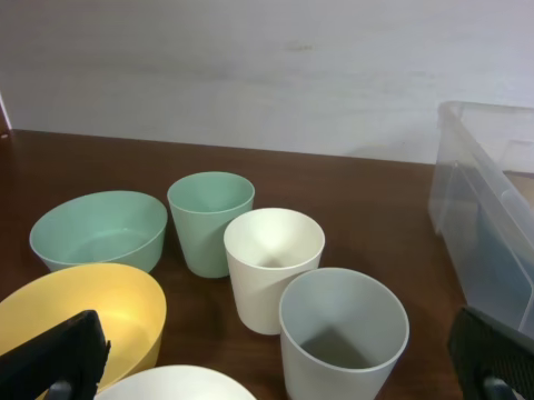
[request] What's the range from the camera to the green cup located at <209, 196>? Measure in centimetres. Round it.
[reply] 37 centimetres
[request] What's the range from the camera to the container located at <528, 285>? Measure in centimetres. Round it.
[reply] 22 centimetres
[request] Which way should the end effector shift to line up with the green cup located at <209, 196>, left or right?
[reply] Left
[request] gripper to the container located at <528, 285>: go left or go right?
[reply] Right
